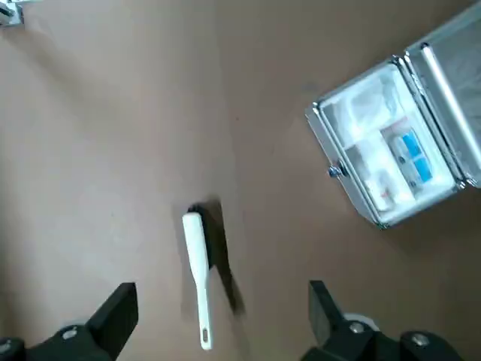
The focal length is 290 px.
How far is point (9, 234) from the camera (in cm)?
67.9
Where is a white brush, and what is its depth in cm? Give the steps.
Pixel: (191, 219)
Opposite edges: (191, 212), (211, 347)
Size in pixels = sqrt((211 - 191)^2 + (347 - 212)^2) = 136 px
Physical size: about 27.6 cm
Distance from the camera = focal length * physical size / size in pixels = 290 * 27.6 / 136 = 58.9 cm
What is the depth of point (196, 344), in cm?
68.0
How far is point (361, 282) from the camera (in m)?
0.633
